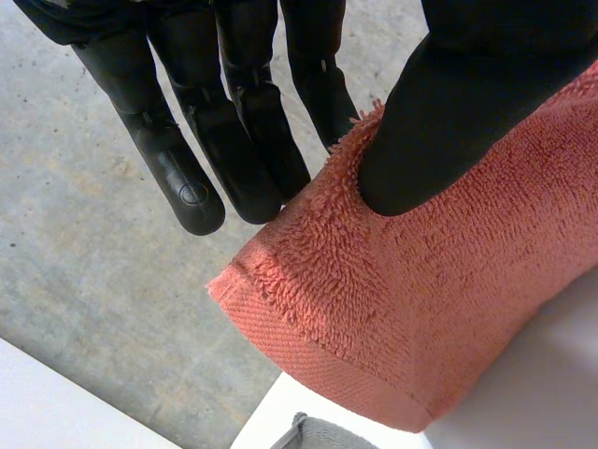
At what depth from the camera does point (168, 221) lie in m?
0.59

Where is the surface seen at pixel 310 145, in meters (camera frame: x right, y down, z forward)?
(0.018, -0.140, 0.624)

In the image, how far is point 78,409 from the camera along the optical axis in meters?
0.53

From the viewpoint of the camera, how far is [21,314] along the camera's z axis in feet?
1.87

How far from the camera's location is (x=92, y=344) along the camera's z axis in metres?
0.58

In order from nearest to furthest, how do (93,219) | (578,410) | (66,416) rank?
(578,410)
(66,416)
(93,219)

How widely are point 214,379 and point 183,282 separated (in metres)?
0.17

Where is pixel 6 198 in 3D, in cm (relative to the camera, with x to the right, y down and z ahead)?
(-45.4, -4.5, 56.1)

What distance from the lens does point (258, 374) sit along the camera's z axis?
62.3cm

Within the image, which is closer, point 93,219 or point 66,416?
point 66,416

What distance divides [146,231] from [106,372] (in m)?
0.24

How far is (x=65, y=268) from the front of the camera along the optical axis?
1.889ft

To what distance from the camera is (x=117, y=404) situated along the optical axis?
0.59 m

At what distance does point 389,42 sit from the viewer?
63.7 centimetres

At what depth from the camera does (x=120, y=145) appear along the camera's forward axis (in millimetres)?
582

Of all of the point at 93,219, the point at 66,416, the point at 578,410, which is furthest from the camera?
the point at 93,219

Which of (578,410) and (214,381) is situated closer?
(578,410)

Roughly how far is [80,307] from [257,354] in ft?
0.96

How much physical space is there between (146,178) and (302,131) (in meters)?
0.27

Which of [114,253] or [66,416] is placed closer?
[66,416]

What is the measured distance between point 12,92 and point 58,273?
0.943 feet

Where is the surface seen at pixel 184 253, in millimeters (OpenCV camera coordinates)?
(-189, 41, 600)

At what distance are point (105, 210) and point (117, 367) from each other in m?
0.26
